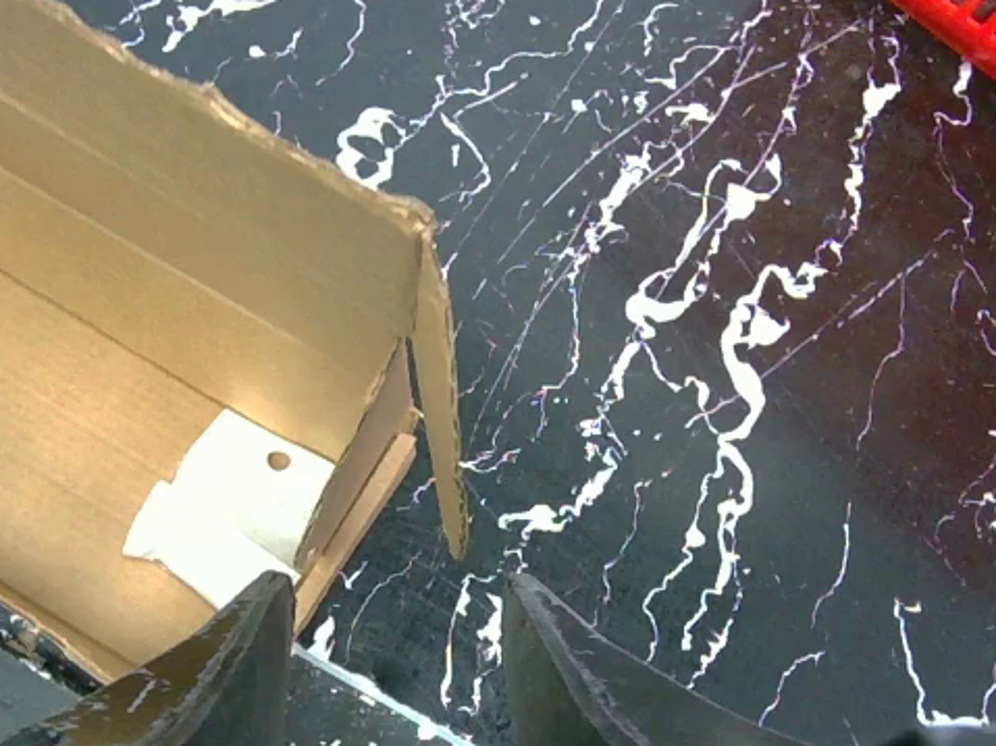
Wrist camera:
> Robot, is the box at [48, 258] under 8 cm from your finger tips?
No
